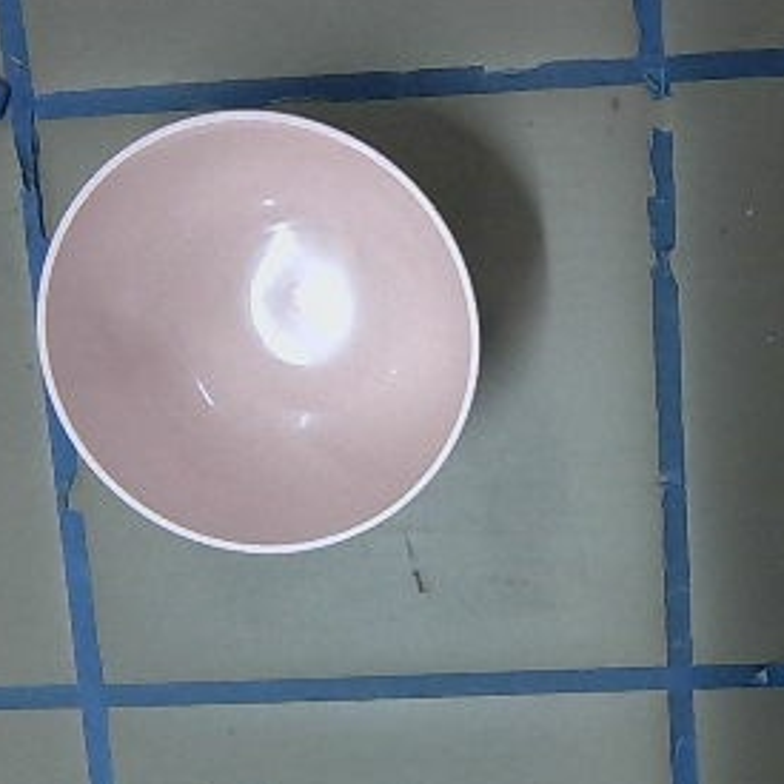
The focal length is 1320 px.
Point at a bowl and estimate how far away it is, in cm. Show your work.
Location: (260, 326)
Edge pixels: (258, 112), (258, 551)
Size in the image = 551 - 112 = 439 px
Real size ≈ 15.1 cm
Distance = focal length · real size / size in the image = 1320 · 15.1 / 439 = 45.4 cm
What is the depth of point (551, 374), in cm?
50.7
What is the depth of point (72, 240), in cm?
44.4
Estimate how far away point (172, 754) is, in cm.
54.5
